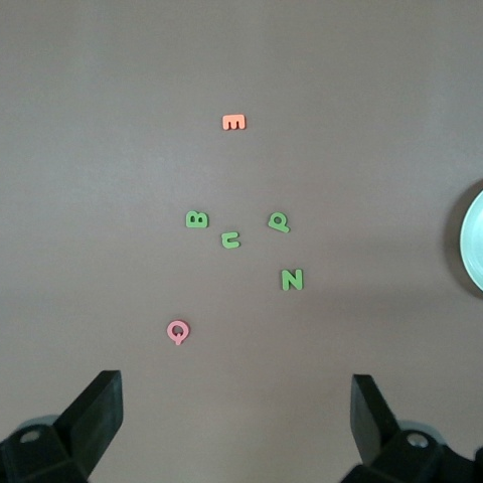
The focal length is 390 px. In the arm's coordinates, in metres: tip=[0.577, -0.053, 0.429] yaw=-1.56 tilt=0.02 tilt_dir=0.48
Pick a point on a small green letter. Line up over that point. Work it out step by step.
Small green letter: at (289, 279)
Spot straight below the gripper: (258, 266)
Error right in the picture ≈ 0.047 m
Error up in the picture ≈ -0.021 m
Picture right, in the arm's axes = (cos(yaw), sin(yaw)) = (cos(-1.56), sin(-1.56)) = (0.011, -1.000)
Picture up, in the arm's axes = (-sin(yaw), cos(yaw)) = (1.000, 0.011)
Move = error right · picture right + error up · picture up = 0.047 · (0.011, -1.000) + (-0.021) · (1.000, 0.011) = (-0.020, -0.047) m
New position = tip + move = (0.577, -0.053) + (-0.020, -0.047) = (0.557, -0.100) m
Length of the move = √((-0.020)² + (-0.047)²) = 0.051 m
Lined up before moving (within 0.02 m)? 0.051 ≥ 0.02, so no
